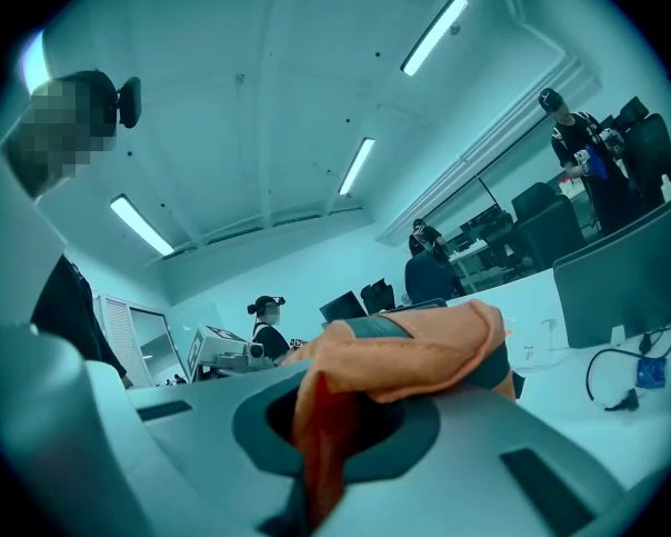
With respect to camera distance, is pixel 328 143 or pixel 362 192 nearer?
pixel 328 143

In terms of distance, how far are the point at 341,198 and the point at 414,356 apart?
4.172 m

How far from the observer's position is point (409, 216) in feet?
10.897

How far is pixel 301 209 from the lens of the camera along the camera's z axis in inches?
145.06

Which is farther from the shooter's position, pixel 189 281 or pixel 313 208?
pixel 313 208

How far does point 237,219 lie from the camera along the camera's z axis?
301.7cm

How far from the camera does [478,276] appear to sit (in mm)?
2750

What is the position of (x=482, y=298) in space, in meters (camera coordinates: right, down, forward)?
(0.876, 0.173, 0.795)

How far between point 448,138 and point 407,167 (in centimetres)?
98.3

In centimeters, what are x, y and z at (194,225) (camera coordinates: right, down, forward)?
(-256.8, -80.7, 253.2)

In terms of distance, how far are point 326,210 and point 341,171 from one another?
1.028 metres

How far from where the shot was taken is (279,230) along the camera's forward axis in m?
3.556

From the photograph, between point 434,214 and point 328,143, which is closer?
point 328,143

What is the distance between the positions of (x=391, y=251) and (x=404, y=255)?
0.377 metres

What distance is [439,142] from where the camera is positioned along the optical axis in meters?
2.211

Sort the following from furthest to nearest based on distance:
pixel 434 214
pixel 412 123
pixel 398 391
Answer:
pixel 434 214
pixel 412 123
pixel 398 391

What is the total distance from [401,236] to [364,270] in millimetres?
1325

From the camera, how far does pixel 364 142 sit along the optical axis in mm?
1996

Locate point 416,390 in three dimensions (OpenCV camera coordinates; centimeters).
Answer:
(3.6, 5.4, 6.0)

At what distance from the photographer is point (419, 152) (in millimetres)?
2594

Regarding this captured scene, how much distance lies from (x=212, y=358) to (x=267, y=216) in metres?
3.489

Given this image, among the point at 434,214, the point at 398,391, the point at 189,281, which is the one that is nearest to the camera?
the point at 398,391

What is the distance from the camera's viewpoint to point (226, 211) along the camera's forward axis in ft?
8.923
